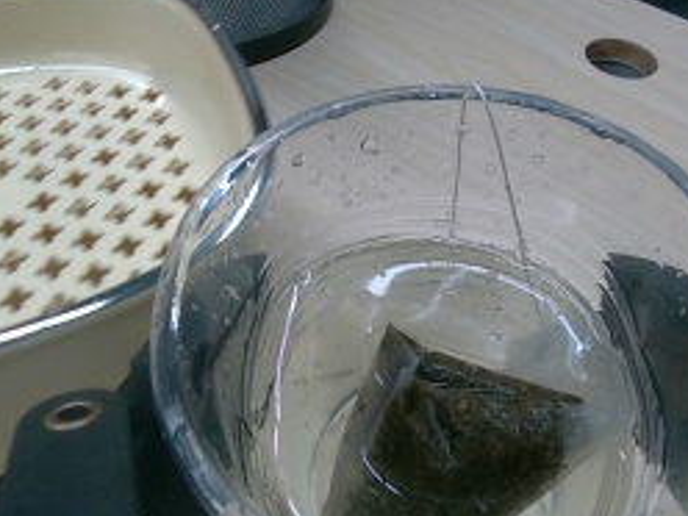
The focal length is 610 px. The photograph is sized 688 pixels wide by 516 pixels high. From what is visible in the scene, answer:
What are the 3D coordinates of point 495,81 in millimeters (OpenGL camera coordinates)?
(98, 114, -383)

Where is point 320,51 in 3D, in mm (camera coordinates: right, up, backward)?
(-15, 138, -404)

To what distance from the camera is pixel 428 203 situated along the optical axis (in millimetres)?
134

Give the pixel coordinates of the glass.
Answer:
(473, 339)

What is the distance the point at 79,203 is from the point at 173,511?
12.2 centimetres

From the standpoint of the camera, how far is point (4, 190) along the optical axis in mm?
174

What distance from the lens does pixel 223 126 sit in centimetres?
17.2

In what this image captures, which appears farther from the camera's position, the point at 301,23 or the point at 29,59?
the point at 301,23

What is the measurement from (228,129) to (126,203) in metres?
0.035

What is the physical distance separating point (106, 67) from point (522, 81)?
10.50 inches

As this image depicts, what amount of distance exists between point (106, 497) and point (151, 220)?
0.118 metres

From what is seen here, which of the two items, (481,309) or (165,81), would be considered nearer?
(481,309)

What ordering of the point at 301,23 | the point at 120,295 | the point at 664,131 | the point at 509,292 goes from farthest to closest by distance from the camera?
the point at 301,23 > the point at 664,131 > the point at 509,292 > the point at 120,295

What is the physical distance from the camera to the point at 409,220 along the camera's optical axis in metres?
0.138

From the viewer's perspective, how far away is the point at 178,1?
0.191 m

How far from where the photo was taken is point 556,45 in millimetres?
412

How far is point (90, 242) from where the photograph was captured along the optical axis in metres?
0.162

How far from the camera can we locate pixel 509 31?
0.422m

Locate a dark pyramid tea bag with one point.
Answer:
(456,456)
